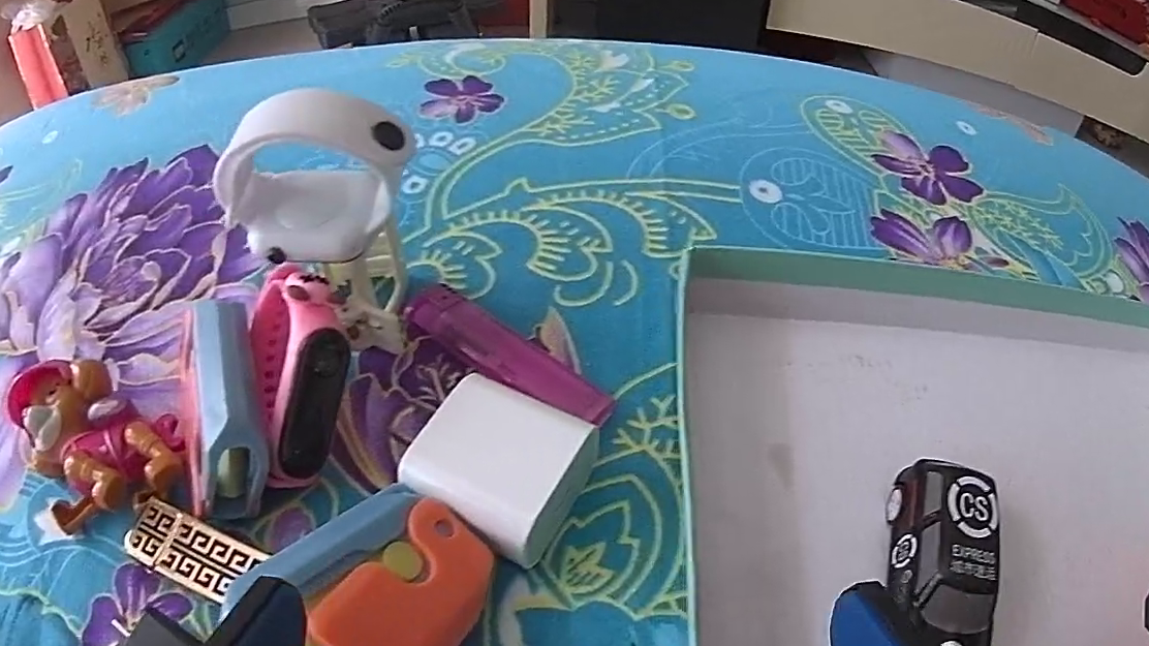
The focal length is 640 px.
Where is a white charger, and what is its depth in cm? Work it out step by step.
Location: (497, 454)
Edges: (465, 520), (534, 398)
Apparent size = sqrt((534 - 465)^2 + (520 - 398)^2) = 140 px
True size ≈ 4.0 cm
Distance = focal length * true size / apparent size = 640 * 4.0 / 140 = 18.3 cm
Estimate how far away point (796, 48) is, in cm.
123.9
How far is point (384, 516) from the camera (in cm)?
15.5
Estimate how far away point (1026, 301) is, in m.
0.21
